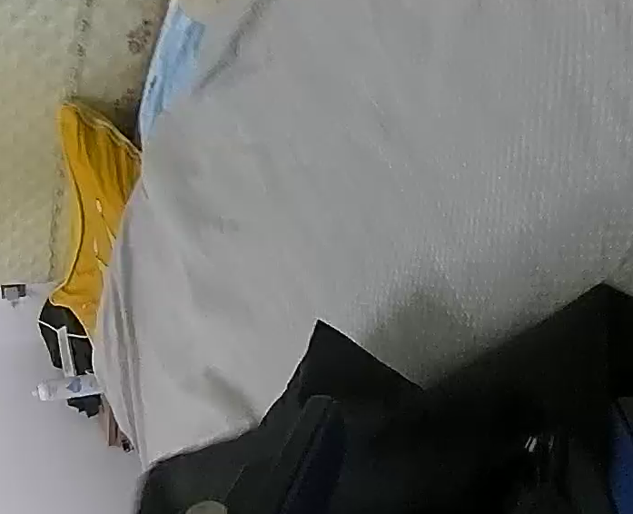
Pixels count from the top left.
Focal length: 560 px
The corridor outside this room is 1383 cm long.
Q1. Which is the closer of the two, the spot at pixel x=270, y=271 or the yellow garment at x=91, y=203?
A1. spot at pixel x=270, y=271

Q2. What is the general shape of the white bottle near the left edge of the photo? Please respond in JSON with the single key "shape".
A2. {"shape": "cylindrical"}

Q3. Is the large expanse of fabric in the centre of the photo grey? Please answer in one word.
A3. Yes

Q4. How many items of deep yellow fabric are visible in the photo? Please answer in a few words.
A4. One yellow item

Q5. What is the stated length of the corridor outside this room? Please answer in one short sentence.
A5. The corridor is 1383 cm long.

